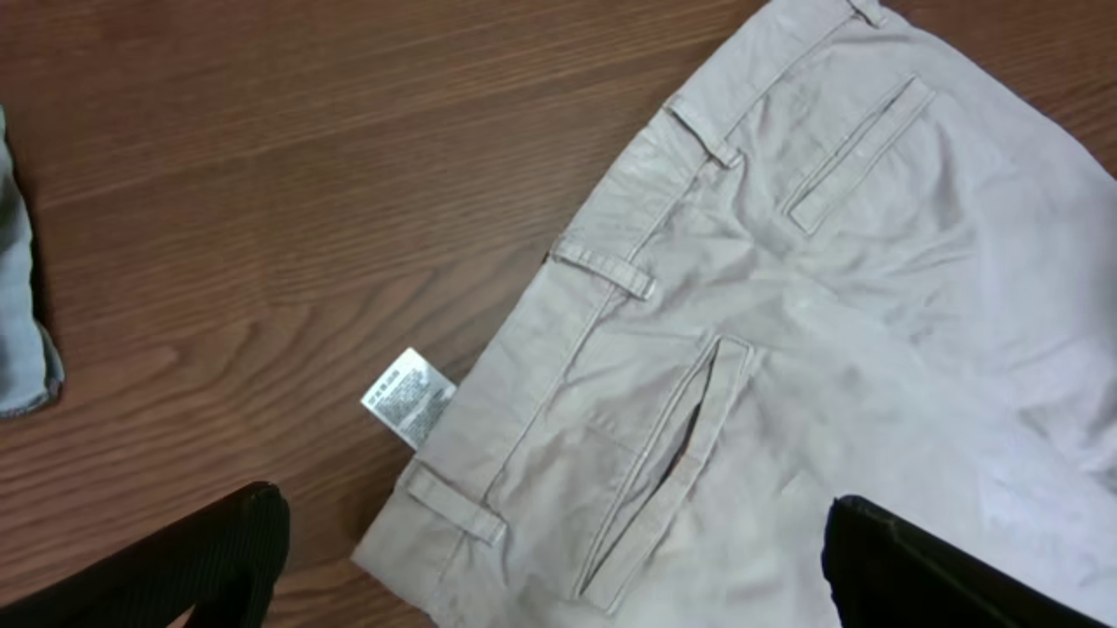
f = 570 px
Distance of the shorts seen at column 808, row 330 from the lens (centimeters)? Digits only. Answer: 30.0
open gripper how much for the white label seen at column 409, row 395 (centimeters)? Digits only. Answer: 3.5
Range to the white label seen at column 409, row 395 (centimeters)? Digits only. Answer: 28.4
